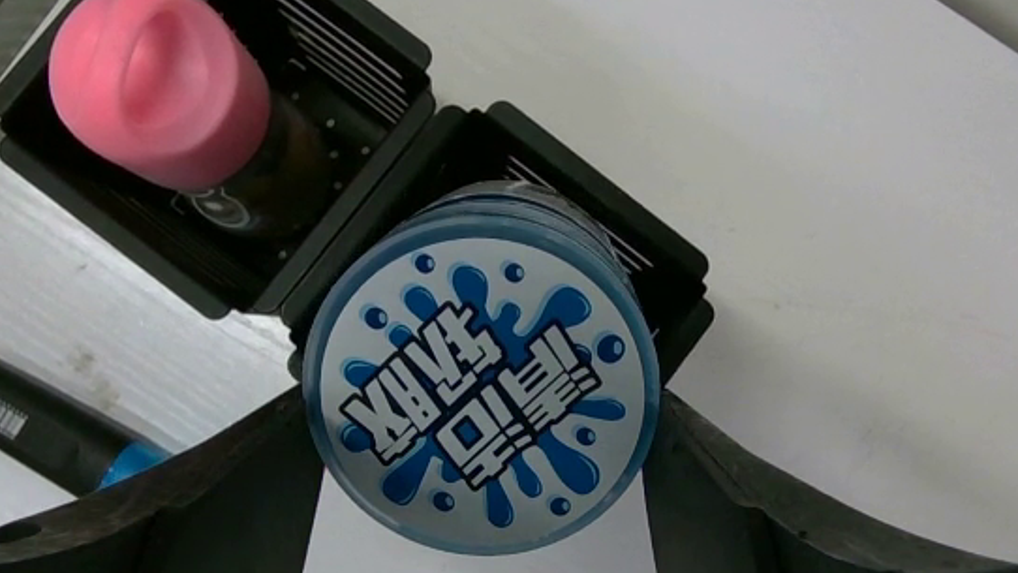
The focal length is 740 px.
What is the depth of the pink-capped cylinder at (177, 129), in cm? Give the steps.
Physical size ≈ 3.6 cm
Edge pixels: (136, 171), (250, 57)
Apparent size = sqrt((250 - 136)^2 + (171 - 57)^2) = 161 px
Distance from the camera = focal length * physical size / apparent size = 740 * 3.6 / 161 = 16.5 cm
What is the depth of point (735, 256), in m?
0.296
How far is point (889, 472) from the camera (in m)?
0.296
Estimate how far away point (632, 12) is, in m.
0.297
